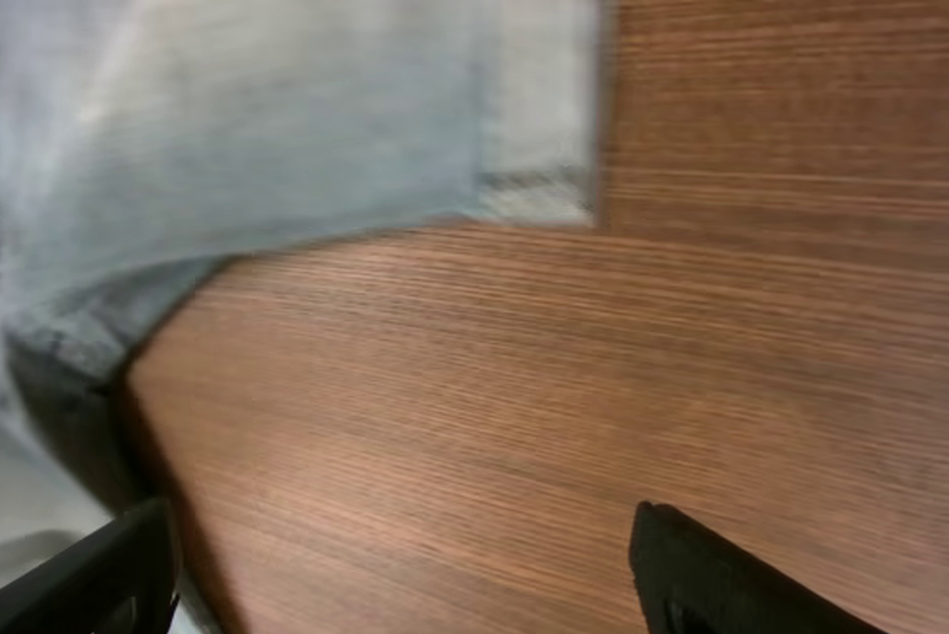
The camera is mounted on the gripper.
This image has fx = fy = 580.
Input: Estimate the sideways and vertical offset of the denim from the gripper's line of sight. I need it in inches. Positive means right and down.
Output: [-6.1, -1.2]
Input: What's the remaining forward stroke to the denim in inches?
Output: 8.9
